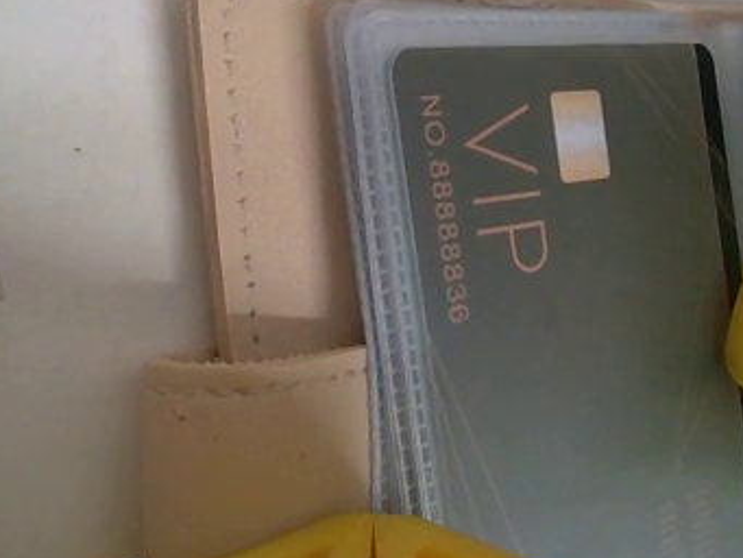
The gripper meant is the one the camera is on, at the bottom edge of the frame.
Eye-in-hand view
to reach the VIP card near (585, 369) the gripper should move how much each direction in its frame
(Unit: cm)
2.5 right, 1.3 up, 1.7 forward

